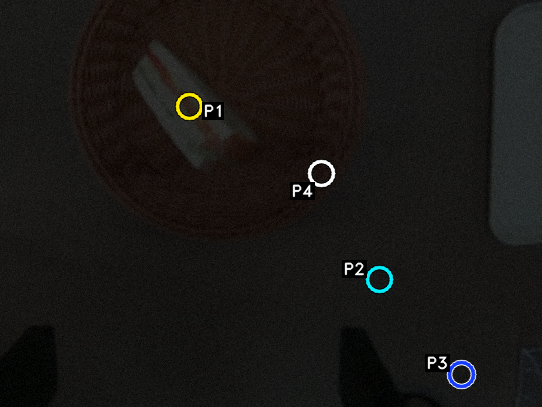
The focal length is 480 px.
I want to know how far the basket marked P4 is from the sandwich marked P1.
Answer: Best guess: 0.156 m.
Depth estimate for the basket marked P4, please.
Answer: About 0.502 m.
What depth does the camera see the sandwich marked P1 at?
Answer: Maybe 0.426 m.
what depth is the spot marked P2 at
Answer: Looks like 0.599 m.
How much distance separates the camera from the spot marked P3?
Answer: It's about 0.645 m away.
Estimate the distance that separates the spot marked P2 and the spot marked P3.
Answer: It's about 0.176 m.
